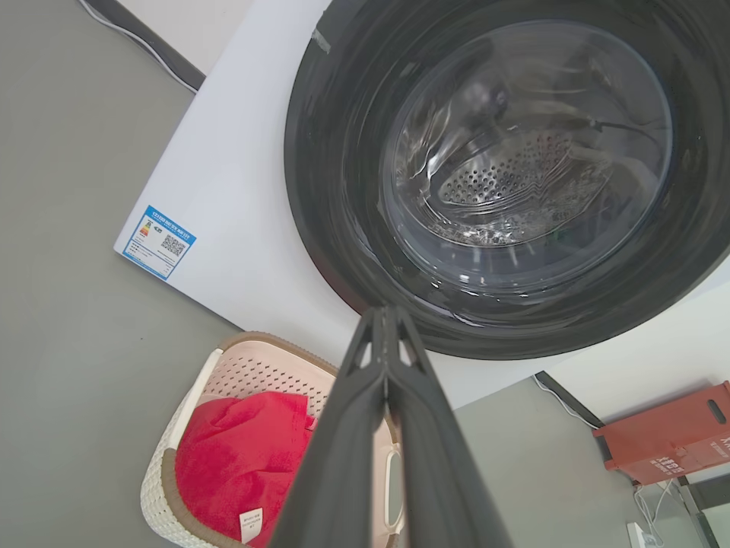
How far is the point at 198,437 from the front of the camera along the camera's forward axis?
0.411 meters

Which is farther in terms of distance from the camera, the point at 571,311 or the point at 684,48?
the point at 571,311

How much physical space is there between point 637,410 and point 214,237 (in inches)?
56.74

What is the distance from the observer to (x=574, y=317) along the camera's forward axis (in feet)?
1.387

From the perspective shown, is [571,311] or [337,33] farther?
[571,311]

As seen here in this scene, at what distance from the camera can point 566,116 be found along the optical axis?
35.0 cm

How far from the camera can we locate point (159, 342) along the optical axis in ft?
1.564

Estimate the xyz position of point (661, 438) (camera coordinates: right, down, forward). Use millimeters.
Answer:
(949, 527, 1113)

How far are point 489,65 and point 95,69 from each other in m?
0.702

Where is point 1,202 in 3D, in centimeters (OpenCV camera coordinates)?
(-42.8, -8.5, 44.3)

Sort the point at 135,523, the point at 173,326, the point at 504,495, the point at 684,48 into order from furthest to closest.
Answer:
the point at 504,495 > the point at 173,326 > the point at 135,523 > the point at 684,48

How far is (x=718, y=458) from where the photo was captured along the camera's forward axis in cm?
109.1

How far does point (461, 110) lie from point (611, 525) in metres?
1.282

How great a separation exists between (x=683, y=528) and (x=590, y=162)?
1.844m

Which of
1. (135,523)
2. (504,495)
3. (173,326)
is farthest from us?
(504,495)

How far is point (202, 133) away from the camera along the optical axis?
37.2 centimetres

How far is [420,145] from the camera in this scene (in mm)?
382

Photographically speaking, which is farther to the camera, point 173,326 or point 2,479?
point 173,326

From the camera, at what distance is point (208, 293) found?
0.513 m

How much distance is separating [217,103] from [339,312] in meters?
0.281

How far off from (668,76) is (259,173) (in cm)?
38.7

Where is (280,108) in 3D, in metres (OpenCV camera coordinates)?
(-0.078, -0.154, 0.344)

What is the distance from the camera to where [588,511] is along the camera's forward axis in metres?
0.976
